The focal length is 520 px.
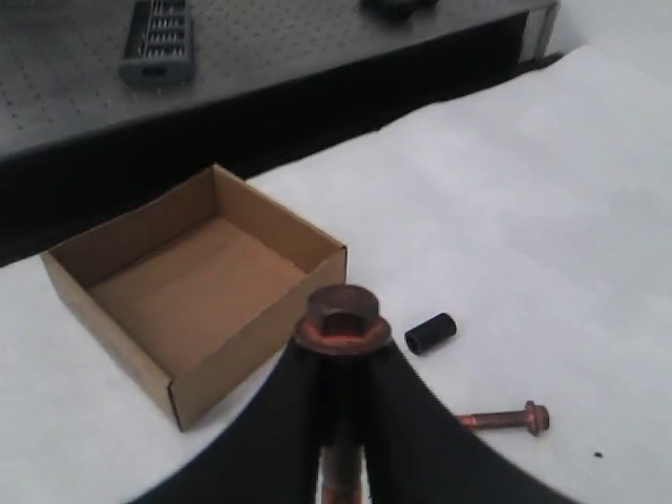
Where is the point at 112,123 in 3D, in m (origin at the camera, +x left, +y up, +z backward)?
(0.197, 0.093, -0.459)

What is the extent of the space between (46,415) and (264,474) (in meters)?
0.312

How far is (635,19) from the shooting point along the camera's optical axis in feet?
2.209

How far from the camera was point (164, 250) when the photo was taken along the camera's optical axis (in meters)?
0.423

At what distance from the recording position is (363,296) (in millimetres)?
111

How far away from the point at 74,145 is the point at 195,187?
0.115m

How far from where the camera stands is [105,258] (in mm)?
388

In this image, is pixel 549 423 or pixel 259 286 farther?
pixel 259 286

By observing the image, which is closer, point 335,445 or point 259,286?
point 335,445

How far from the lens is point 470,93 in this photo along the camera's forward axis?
2.198 feet

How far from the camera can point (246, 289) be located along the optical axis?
0.396m

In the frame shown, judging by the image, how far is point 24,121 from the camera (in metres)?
0.455

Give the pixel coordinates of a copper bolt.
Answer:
(341, 316)

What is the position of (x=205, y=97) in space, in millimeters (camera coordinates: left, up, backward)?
(127, 128, -504)

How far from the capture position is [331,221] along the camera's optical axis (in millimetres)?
462

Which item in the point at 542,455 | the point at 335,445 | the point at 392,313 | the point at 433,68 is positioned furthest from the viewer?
the point at 433,68

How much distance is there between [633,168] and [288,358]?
0.541 metres

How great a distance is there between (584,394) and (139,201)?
40.0 centimetres
